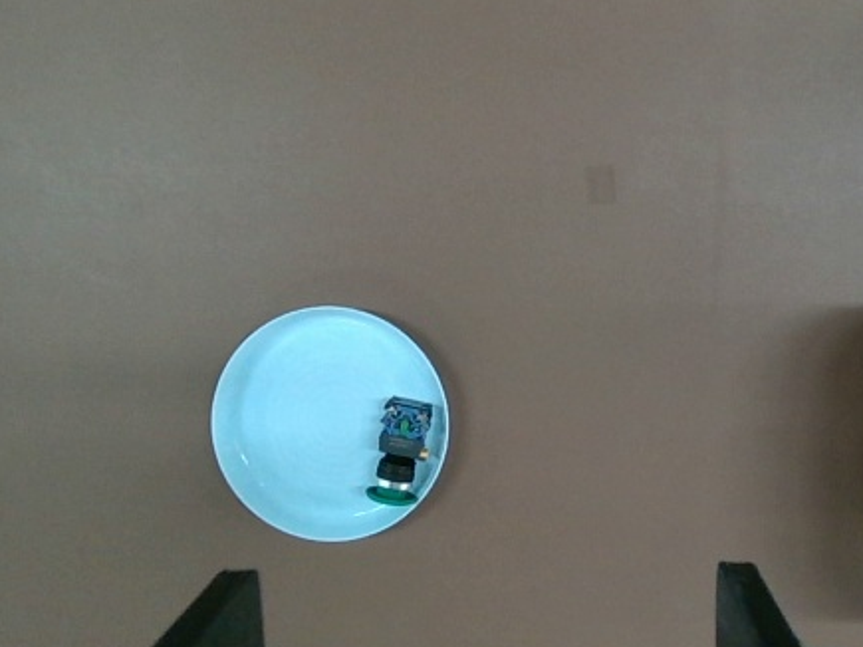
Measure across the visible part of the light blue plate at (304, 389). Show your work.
Actual span ≈ 18.4 cm
Opposite edges: (331, 306), (331, 540)
Span in pixels = 540 - 306 = 234 px
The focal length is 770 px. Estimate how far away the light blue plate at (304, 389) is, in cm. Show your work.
Depth = focal length * actual span / span in pixels = 770 * 18.4 / 234 = 60.5 cm
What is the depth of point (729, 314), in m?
0.607
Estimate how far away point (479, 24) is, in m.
0.600
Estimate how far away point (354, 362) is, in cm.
60.5
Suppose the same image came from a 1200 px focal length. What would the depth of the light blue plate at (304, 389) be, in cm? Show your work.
Depth = focal length * actual span / span in pixels = 1200 * 18.4 / 234 = 94.4 cm
